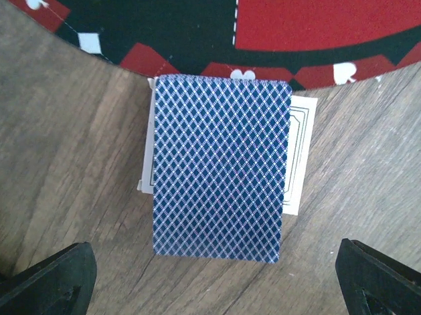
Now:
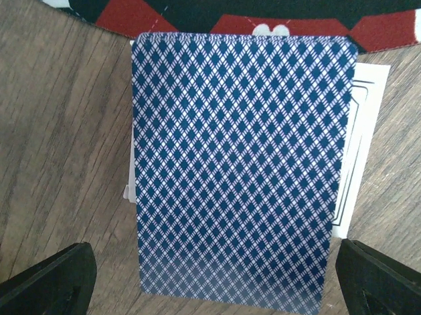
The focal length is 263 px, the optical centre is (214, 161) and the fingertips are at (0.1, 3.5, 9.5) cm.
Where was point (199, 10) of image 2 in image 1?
[194, 59]
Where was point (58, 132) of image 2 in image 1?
[83, 143]
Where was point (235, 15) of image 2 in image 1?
[218, 63]
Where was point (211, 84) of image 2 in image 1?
[205, 107]
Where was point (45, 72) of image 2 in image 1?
[77, 98]
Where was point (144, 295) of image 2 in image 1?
[146, 275]
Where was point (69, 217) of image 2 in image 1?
[86, 210]
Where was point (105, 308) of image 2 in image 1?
[112, 289]
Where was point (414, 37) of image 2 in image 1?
[334, 81]
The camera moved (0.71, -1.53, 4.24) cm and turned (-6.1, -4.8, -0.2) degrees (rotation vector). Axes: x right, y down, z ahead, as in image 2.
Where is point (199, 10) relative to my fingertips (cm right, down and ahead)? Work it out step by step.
Same point in image 1: (194, 59)
Lens distortion: small
Without the rotation = (194, 59) rotated by (6.1, 4.8, 0.2) degrees = (216, 26)
Shift in x = 216 - 199 = 17 px
Pixels from centre = 216 - 214 = 2 px
Depth = (focal length * move right - pixels from centre * move ahead) / shift = (263 * 0.71 - 2 * 4.24) / 17 = (186.73 - 8.48) / 17 = 178.25 / 17 = 10.5 cm
Right of the camera = (x - centre x) * depth / focal length = (199 - 214) * 10.5 / 263 = -0.6 cm
Down from the camera = (y - centre y) * depth / focal length = (10 - 161) * 10.5 / 263 = -6.0 cm
Offset = (right, down, depth) - fingertips = (-0.6, -6.0, 10.5) - (0.1, 3.5, 9.5) = (-0.7, -9.5, 1.0) cm
Would closing now pinch that exact spot? no
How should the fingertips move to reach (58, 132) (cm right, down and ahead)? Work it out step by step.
Same point in image 1: (83, 143)
Lens distortion: small
Without the rotation = (83, 143) rotated by (6.1, 4.8, 0.2) degrees = (108, 115)
Shift in x = 108 - 58 = 50 px
Pixels from centre = 108 - 214 = -106 px
Depth = (focal length * move right - pixels from centre * move ahead) / shift = (263 * 0.71 - (-106) * 4.24) / 50 = (186.73 - (-449.44)) / 50 = 636.17 / 50 = 12.7 cm
Right of the camera = (x - centre x) * depth / focal length = (58 - 214) * 12.7 / 263 = -7.5 cm
Down from the camera = (y - centre y) * depth / focal length = (132 - 161) * 12.7 / 263 = -1.4 cm
Offset = (right, down, depth) - fingertips = (-7.5, -1.4, 12.7) - (0.1, 3.5, 9.5) = (-7.6, -4.9, 3.2) cm
Would closing now pinch that exact spot? no
